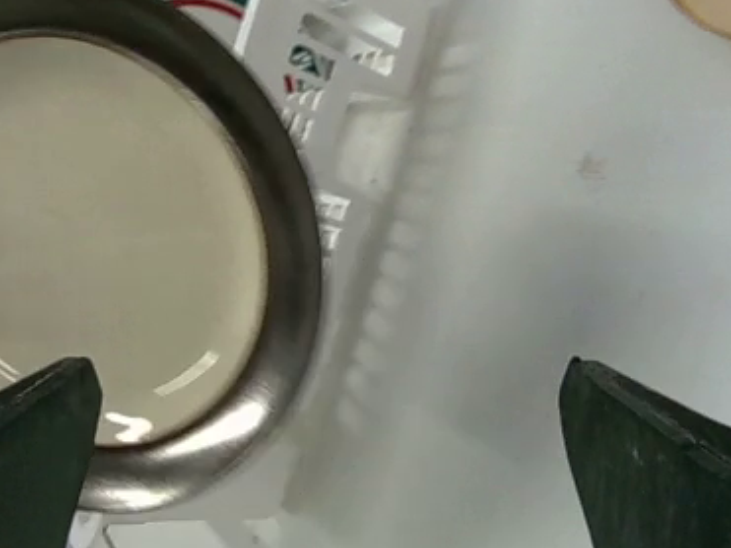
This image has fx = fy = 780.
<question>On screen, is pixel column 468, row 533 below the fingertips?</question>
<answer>Yes.</answer>
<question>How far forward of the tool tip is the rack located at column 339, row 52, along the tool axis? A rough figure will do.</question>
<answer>About 0.35 meters.</answer>
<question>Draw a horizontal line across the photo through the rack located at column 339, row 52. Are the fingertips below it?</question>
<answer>Yes.</answer>
